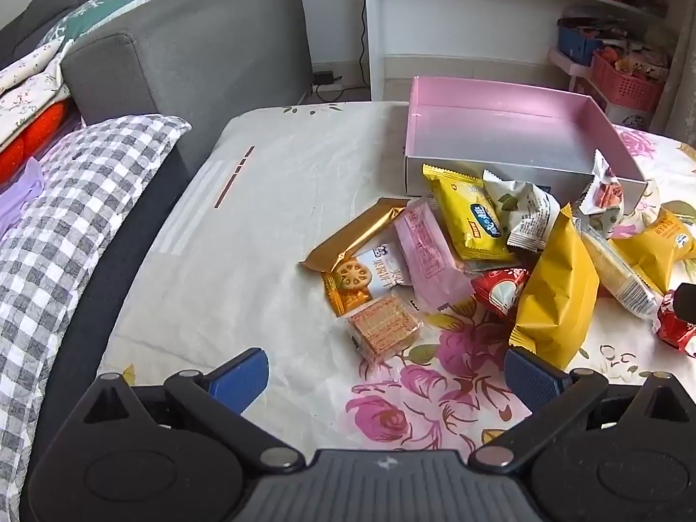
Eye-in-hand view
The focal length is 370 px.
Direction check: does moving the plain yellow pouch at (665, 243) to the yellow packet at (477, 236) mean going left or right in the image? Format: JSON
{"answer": "left"}
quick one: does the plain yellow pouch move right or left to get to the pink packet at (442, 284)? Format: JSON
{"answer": "left"}
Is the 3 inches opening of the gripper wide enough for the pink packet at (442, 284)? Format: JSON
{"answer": true}
